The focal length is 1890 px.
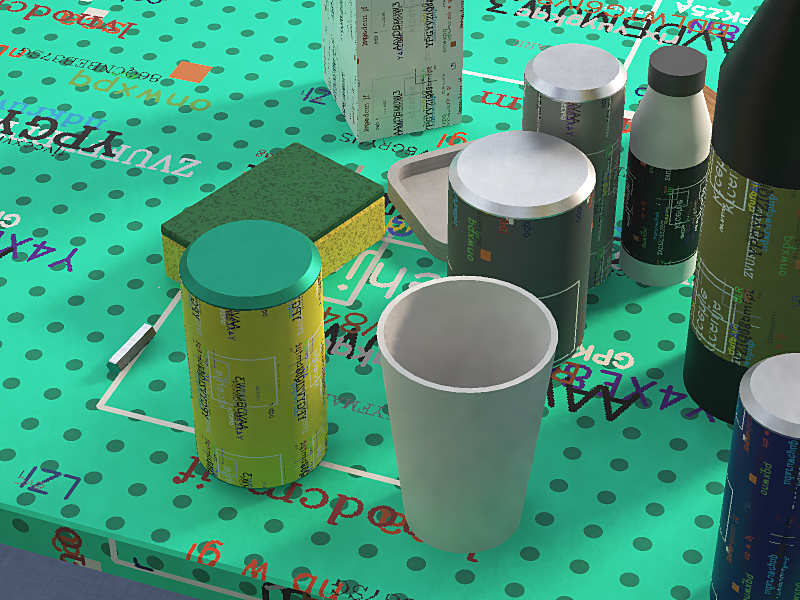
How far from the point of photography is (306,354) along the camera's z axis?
2.902 ft

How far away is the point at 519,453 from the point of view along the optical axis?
33.77 inches

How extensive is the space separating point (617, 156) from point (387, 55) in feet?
0.624

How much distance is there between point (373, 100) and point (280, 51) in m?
0.125

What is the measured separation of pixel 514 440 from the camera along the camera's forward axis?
847 millimetres

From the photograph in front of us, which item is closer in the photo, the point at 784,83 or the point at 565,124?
the point at 784,83

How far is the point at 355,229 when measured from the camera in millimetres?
1058

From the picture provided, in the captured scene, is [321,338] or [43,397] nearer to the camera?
[321,338]

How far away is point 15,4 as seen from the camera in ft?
4.238

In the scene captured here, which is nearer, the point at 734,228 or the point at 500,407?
the point at 500,407

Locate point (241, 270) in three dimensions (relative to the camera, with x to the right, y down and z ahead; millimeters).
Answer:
(-73, -14, 867)

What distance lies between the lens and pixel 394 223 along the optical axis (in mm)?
1097

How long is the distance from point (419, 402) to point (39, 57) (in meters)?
0.519

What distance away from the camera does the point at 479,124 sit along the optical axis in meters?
1.176

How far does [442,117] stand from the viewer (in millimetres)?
1168

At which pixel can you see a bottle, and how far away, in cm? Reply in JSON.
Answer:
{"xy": [666, 170], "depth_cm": 100.1}

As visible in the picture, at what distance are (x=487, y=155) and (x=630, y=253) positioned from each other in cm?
13.1

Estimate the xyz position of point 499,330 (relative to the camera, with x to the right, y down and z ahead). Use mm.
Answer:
(47, 14, 885)
